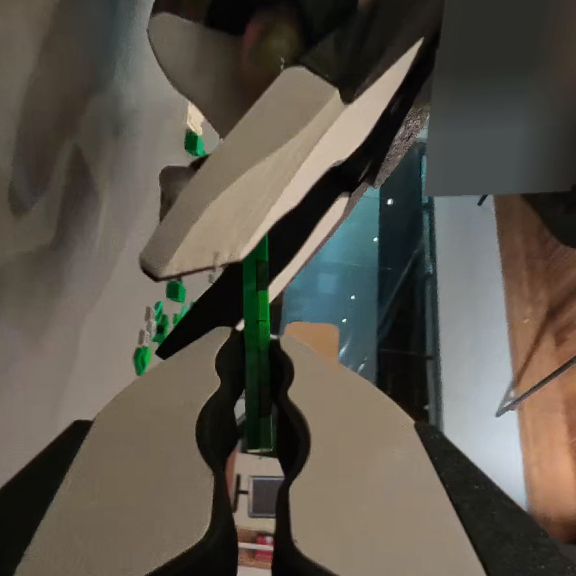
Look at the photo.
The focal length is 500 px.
Q1. nearer the camera? point (x=285, y=461) or point (x=73, y=130)
A1. Point (x=285, y=461) is closest.

Q2. which is nearer, point (x=353, y=432) or point (x=544, y=560)
A2. Point (x=544, y=560) is in front.

Q3. Estimate the extra distance from the camera to point (x=368, y=363) compared with point (x=141, y=406).
A3. Point (x=368, y=363) is 182.3 inches farther back.

